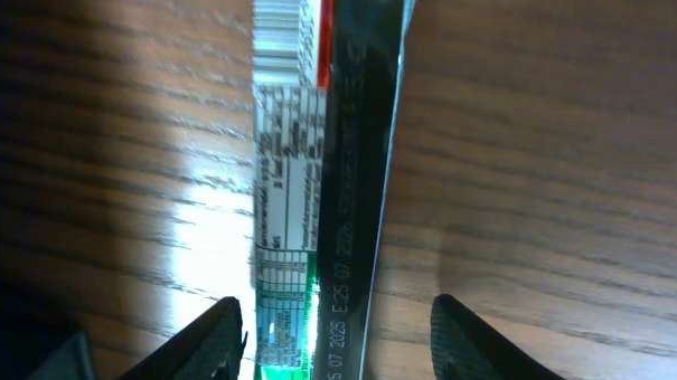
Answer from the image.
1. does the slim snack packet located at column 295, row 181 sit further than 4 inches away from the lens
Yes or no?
no
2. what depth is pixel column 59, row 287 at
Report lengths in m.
Close to 0.106 metres.
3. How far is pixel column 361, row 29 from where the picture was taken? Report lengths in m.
Pixel column 361, row 29 sits about 0.067 metres away.
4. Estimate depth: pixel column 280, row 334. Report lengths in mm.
Approximately 85 millimetres.
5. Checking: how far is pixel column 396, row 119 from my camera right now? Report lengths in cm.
The camera is 8.9 centimetres from pixel column 396, row 119.
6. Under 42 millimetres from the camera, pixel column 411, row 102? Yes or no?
no
